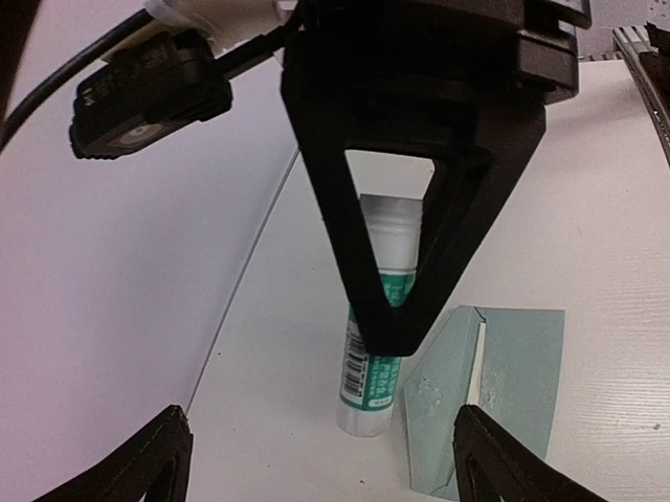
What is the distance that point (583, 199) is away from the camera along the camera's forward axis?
37.6cm

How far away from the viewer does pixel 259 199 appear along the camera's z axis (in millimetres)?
737

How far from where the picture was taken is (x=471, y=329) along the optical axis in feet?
1.248

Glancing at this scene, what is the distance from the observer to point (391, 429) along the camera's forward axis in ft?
1.199

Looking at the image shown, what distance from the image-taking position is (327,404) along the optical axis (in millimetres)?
427

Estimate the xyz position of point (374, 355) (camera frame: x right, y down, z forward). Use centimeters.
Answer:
(1.5, 3.3, 10.4)

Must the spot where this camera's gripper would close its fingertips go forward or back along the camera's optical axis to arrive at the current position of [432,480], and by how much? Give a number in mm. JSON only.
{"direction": "forward", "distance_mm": 213}

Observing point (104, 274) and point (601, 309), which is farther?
point (104, 274)

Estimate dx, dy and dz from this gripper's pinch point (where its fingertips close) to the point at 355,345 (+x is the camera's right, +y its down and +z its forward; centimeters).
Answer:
(1.0, -2.2, 1.4)

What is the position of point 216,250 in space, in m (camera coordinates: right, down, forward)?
(-0.203, 0.010, 0.644)

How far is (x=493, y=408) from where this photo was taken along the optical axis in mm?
317

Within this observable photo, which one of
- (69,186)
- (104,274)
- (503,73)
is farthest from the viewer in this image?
(104,274)

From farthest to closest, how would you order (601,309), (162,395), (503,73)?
(162,395) > (601,309) > (503,73)

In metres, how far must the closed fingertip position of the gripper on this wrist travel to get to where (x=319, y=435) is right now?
0.364

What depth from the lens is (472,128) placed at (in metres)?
0.077

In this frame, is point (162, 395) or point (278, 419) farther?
point (162, 395)

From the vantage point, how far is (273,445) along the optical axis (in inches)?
16.91

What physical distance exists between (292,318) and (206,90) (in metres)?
0.474

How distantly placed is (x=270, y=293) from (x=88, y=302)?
30.0cm

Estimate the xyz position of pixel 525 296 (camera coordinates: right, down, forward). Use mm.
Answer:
(230, 59, 364)

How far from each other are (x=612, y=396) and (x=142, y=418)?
2.135 feet

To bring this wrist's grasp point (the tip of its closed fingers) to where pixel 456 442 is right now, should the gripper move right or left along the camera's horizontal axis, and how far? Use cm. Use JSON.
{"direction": "right", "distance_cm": 4.0}

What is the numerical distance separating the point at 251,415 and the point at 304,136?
0.494 m

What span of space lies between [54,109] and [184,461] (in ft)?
1.776

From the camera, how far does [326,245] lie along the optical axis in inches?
23.07

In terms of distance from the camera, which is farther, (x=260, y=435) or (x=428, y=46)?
(x=260, y=435)

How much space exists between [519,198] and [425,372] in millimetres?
264
